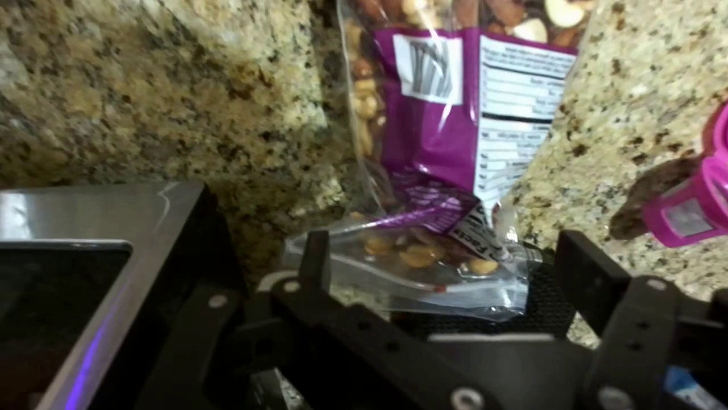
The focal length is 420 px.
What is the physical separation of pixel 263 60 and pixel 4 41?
13.4 cm

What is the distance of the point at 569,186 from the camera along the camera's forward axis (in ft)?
0.927

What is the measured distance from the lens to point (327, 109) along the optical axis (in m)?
0.247

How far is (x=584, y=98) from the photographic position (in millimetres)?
245

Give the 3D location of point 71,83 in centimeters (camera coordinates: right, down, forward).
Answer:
(-16.6, -6.8, 23.4)

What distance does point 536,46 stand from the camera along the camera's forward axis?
177 mm

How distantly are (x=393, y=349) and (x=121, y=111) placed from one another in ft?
0.768

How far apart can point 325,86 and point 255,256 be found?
14.5 cm

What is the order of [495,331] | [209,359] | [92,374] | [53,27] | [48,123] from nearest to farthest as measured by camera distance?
[209,359], [92,374], [53,27], [48,123], [495,331]

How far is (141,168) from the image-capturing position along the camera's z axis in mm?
268

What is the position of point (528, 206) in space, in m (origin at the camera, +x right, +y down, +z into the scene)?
(0.113, 0.001, 0.292)

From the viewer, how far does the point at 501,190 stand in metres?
0.197

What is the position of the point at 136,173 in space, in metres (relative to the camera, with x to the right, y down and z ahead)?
(-0.149, -0.021, 0.270)

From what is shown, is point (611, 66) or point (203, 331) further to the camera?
point (611, 66)

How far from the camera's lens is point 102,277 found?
0.597ft

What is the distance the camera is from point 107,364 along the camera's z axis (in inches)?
5.72

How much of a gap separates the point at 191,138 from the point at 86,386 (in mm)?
156

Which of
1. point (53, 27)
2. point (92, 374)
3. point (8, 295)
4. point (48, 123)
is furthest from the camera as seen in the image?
point (48, 123)

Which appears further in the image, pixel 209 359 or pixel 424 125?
pixel 424 125

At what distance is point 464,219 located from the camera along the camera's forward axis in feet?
0.684

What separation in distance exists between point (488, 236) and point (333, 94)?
4.64 inches

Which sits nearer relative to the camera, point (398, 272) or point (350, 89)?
point (350, 89)

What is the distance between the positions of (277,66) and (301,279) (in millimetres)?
152
